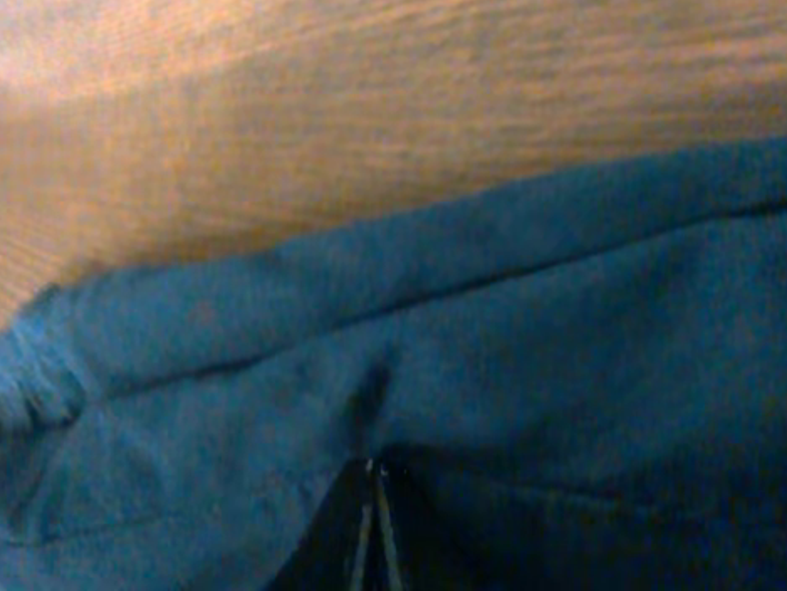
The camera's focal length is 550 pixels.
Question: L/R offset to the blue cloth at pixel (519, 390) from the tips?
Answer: Roughly 2.2 centimeters right for the blue cloth at pixel (519, 390).

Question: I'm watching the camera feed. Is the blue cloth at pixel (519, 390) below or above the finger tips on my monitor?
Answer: In the shot, the blue cloth at pixel (519, 390) is above the finger tips.

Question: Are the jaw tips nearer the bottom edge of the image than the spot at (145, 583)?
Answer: No.

